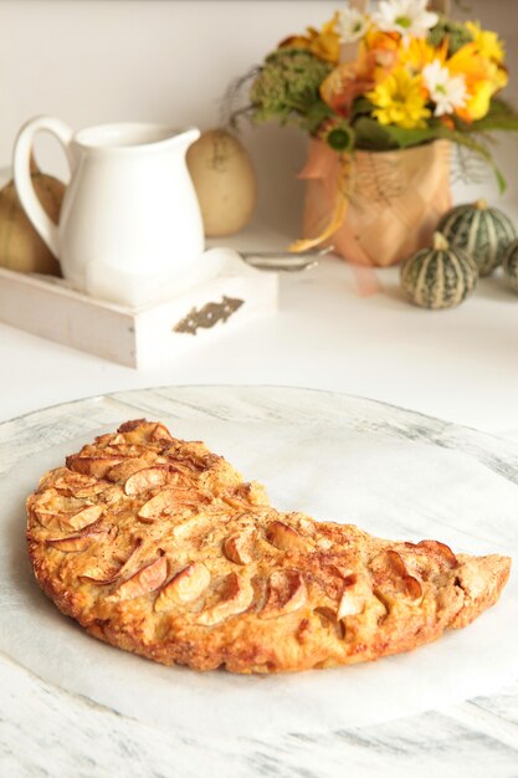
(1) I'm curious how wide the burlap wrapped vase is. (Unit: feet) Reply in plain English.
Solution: It measures about 0.4 feet.
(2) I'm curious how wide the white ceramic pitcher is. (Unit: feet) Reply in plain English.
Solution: It measures about 0.5 feet.
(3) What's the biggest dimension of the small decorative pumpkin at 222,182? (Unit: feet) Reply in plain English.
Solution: Around 0.3 feet, longest side.
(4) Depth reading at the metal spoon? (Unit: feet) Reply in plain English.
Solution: Estimated at 5.3 feet.
